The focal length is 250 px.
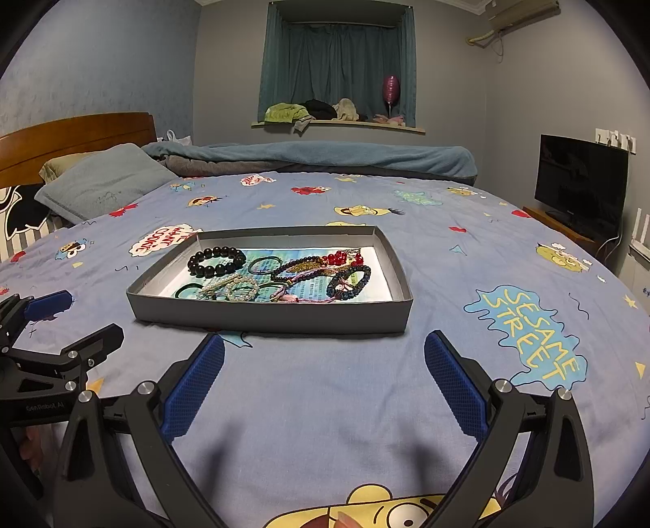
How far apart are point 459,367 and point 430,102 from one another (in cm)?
250.8

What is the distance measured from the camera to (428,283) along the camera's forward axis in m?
0.280

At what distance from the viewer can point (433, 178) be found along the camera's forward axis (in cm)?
105.6

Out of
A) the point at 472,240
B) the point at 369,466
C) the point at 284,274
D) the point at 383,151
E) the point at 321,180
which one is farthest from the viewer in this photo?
the point at 383,151

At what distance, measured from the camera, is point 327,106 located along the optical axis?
2090 millimetres

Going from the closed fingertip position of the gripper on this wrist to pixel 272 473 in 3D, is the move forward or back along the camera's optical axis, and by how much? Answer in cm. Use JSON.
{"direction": "back", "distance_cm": 2.6}

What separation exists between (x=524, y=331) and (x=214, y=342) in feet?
0.899

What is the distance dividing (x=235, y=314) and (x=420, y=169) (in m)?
1.115

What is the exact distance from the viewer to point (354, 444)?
0.395ft

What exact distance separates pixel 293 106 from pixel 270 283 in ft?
7.487

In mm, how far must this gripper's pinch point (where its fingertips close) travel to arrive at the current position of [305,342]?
82

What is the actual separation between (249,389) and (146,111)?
7.036 ft

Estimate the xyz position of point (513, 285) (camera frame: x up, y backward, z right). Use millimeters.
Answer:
(-26, -262, 256)

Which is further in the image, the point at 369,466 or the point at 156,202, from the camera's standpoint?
the point at 156,202

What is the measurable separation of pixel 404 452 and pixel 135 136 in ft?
6.539

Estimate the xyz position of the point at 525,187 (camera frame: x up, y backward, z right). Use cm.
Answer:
(57.5, -130.7, 148.3)

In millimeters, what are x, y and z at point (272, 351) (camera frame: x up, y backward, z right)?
(-70, -193, -40)

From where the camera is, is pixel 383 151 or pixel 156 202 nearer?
pixel 156 202

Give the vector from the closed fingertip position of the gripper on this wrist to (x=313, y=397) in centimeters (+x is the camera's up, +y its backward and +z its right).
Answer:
(-5.3, -2.5, -0.7)

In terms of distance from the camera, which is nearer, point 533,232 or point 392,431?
point 392,431

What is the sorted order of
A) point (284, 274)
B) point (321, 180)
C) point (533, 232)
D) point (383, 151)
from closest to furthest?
point (284, 274) < point (533, 232) < point (321, 180) < point (383, 151)

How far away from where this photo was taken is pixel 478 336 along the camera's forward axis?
19.4 cm

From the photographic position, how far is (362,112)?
243.0 centimetres

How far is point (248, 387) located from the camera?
0.160 metres

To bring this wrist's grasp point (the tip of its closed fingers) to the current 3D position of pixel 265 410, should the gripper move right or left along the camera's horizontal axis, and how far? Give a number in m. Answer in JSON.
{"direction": "left", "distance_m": 0.038}

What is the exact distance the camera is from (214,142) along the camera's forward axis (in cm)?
212.8

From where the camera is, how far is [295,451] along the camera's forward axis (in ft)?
0.383
